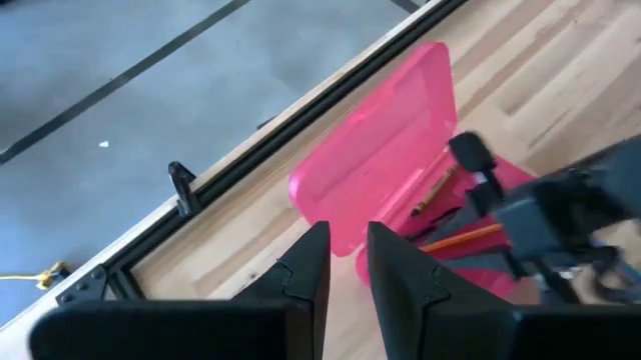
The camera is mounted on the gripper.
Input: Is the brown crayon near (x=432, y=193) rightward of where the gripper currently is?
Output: Yes.
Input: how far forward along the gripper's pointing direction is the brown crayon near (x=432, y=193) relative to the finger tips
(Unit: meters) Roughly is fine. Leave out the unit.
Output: 0.29
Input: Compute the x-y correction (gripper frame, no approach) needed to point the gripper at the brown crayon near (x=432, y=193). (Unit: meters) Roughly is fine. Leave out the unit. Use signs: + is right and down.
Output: (0.13, 0.10)
